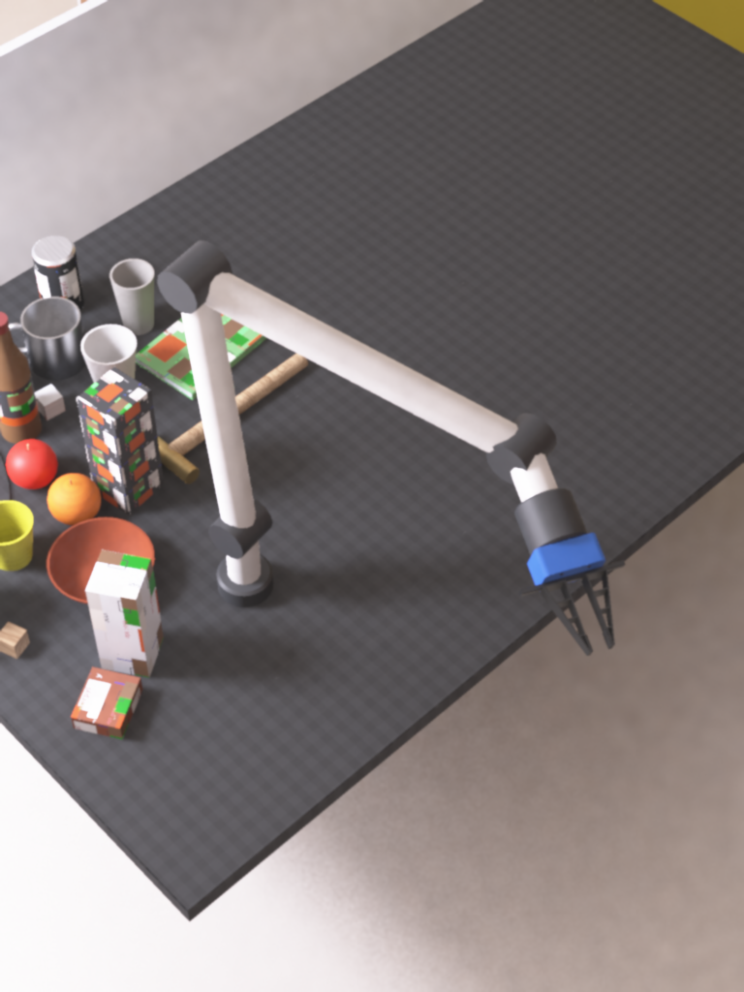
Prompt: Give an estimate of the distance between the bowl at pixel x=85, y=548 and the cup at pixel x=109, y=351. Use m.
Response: Looks like 0.35 m.

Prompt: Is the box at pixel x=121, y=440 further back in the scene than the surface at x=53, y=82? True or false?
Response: false

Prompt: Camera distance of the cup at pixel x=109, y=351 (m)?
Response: 2.68 m.

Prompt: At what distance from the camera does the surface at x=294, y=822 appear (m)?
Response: 2.23 m.

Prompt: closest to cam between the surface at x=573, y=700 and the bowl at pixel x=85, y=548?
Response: The bowl at pixel x=85, y=548 is nearer the lens.

